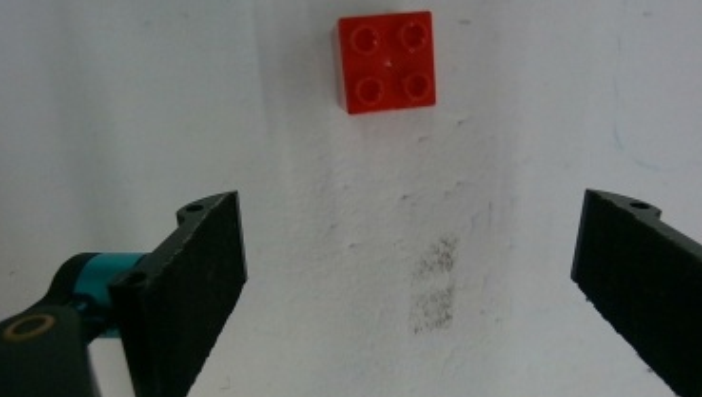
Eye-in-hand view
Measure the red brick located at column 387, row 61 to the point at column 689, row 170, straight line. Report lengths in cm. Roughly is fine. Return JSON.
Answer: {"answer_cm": 18}
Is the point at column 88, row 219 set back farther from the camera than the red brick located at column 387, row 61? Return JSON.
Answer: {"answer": true}
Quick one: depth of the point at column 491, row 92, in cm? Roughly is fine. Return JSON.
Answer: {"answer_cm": 19}
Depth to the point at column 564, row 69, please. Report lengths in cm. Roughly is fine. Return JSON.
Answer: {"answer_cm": 19}
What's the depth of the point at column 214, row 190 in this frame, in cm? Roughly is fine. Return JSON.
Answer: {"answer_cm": 18}
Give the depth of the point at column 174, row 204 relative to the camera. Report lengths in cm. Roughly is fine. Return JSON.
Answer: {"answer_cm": 18}
